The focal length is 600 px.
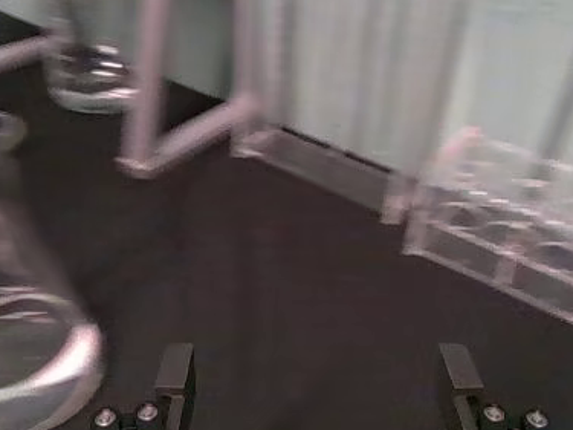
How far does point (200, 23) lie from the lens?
0.590 m

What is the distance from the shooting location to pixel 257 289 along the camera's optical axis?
1.283 ft

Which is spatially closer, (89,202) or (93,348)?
(93,348)

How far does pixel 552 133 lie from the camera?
0.428 m

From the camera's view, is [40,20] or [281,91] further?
[40,20]

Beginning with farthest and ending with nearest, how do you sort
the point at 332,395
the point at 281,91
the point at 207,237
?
1. the point at 281,91
2. the point at 207,237
3. the point at 332,395

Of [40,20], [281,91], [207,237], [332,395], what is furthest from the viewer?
[40,20]

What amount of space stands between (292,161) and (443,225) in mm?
142

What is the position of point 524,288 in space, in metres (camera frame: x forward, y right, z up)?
(0.399, 0.157, -0.048)

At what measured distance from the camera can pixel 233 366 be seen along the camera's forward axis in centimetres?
34.1

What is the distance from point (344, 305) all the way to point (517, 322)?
0.355ft

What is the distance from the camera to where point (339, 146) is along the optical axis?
0.547 meters

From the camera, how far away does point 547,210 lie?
1.452ft

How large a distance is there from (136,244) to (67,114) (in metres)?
0.215

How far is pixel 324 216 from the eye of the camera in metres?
0.459

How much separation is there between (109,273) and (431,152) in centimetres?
27.3

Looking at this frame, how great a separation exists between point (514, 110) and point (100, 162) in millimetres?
331

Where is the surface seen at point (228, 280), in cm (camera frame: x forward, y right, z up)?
(39.6, -3.8, -4.2)

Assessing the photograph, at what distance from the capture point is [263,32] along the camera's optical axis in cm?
47.5

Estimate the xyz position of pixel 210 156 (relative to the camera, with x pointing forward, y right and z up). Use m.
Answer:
(0.520, -0.066, 0.051)

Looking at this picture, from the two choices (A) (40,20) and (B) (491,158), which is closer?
(B) (491,158)

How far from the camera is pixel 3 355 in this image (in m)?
0.278

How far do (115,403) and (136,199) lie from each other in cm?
18.5
